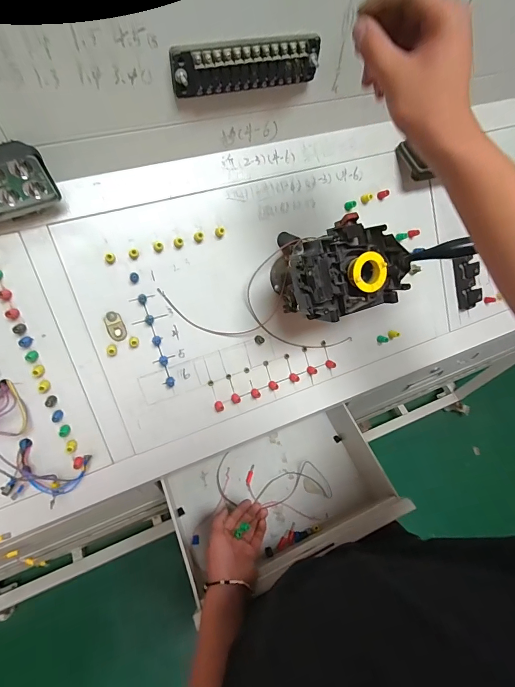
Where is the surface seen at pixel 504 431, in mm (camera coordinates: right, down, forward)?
(1110, 397, 1593)

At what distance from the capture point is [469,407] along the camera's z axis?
1693 mm

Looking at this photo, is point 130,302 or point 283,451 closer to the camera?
point 130,302

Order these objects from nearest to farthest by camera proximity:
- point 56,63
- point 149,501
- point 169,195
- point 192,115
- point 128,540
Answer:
point 56,63, point 192,115, point 169,195, point 149,501, point 128,540

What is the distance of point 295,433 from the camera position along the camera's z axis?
0.790 m

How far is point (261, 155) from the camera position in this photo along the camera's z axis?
55.6 cm

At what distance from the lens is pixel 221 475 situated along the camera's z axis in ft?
2.411

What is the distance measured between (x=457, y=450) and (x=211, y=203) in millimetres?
1732

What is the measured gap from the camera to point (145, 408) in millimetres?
558

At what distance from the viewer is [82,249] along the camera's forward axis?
0.498 m

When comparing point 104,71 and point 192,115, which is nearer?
point 104,71

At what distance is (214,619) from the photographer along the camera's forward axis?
0.467 m

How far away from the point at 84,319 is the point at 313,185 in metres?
0.422

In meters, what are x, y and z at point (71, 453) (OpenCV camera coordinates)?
(-0.277, 0.164, 0.529)

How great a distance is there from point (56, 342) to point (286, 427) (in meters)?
0.494

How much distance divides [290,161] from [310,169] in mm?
38

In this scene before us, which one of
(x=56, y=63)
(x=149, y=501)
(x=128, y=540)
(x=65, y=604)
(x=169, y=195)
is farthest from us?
(x=65, y=604)

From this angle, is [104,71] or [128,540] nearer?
[104,71]

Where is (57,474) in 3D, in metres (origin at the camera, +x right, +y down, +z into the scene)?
(-0.296, 0.193, 0.526)

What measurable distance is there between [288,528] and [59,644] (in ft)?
5.087

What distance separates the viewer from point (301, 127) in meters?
0.568

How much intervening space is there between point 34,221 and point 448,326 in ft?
2.466

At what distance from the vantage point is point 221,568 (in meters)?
0.520
